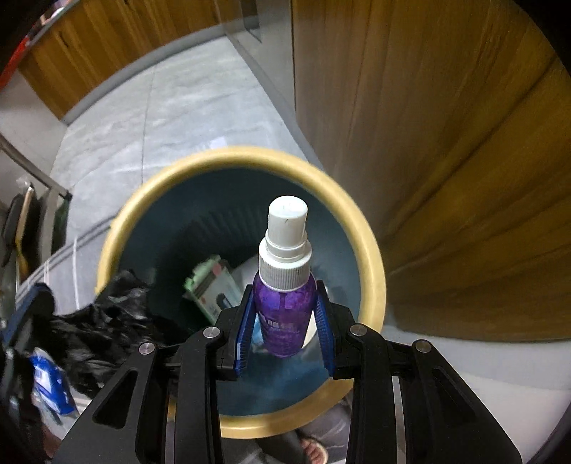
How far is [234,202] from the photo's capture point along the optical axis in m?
0.252

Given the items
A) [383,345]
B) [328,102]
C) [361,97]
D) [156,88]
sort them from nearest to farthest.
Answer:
[383,345] → [361,97] → [328,102] → [156,88]

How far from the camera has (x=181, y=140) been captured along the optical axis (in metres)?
0.562

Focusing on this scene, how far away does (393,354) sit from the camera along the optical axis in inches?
2.65

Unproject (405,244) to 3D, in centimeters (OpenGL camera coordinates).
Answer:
(12.8, -0.9, -21.3)

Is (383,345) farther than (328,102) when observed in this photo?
No

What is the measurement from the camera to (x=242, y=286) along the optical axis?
14.25 inches

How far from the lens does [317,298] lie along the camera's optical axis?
105 mm

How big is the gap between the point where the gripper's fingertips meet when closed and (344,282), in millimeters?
93

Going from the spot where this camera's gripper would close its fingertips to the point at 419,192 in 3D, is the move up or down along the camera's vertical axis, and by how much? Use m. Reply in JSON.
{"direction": "up", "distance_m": 0.074}

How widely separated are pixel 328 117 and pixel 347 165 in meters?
0.074

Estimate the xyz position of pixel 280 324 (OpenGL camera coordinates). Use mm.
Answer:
(-3, -46, -106)

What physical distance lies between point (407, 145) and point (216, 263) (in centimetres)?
27.3

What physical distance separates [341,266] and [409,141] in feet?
0.431

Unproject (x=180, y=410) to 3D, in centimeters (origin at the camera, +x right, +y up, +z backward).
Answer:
(-2.9, -4.8, -4.1)

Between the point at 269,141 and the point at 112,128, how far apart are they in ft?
2.488

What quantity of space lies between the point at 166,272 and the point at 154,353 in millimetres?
210

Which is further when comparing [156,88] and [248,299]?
[156,88]

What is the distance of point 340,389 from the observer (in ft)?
0.425

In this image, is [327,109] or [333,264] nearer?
[333,264]

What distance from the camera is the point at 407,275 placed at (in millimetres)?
224

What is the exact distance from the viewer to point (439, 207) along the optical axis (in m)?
0.144

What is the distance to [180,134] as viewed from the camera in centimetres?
57.2

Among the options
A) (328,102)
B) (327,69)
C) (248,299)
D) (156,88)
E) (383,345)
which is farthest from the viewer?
(156,88)

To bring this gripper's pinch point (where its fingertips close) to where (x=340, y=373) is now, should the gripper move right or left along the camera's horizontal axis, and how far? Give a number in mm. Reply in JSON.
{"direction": "right", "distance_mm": 18}

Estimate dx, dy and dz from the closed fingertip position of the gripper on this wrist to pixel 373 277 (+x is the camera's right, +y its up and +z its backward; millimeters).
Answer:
(67, 4, -31)

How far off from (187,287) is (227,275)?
7.3cm
